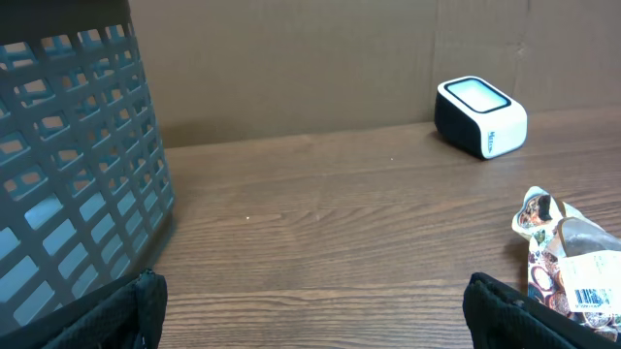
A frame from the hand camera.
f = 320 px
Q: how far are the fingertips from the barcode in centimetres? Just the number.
24.7
